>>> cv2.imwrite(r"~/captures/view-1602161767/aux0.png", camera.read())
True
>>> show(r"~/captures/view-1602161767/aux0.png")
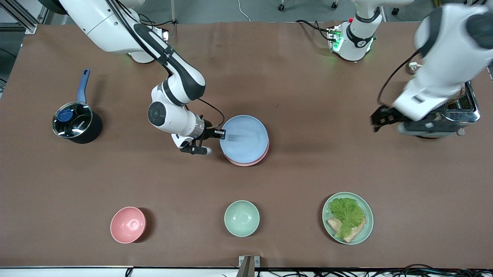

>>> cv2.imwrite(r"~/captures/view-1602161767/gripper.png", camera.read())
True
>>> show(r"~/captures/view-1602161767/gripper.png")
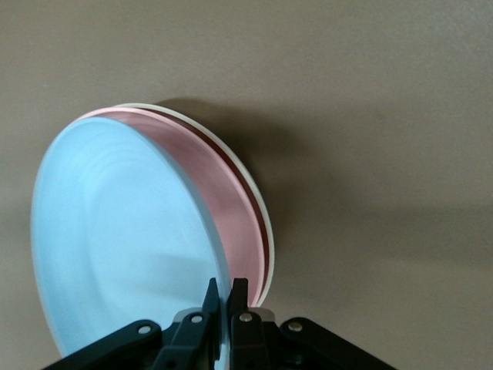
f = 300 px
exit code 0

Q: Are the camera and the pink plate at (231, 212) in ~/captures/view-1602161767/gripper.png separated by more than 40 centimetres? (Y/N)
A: N.
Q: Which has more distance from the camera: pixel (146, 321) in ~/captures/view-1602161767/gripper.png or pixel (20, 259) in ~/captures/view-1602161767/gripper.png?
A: Pixel (20, 259) in ~/captures/view-1602161767/gripper.png.
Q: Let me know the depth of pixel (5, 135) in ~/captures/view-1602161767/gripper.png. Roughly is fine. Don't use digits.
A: Thirty centimetres.
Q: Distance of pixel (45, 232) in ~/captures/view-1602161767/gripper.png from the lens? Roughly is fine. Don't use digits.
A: Twenty-three centimetres.
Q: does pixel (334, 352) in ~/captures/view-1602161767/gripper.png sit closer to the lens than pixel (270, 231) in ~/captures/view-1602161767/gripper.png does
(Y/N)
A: Y.
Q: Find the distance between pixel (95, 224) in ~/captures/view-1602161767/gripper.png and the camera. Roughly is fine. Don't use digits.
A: Twenty-two centimetres.
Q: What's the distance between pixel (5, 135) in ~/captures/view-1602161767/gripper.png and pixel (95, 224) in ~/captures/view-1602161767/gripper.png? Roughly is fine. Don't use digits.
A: Eighteen centimetres.
